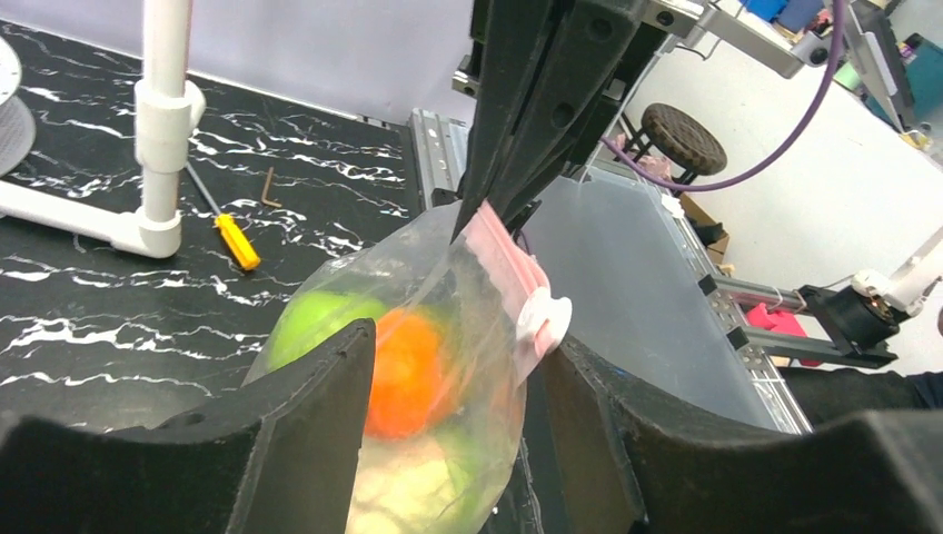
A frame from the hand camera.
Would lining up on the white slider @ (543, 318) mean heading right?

Yep

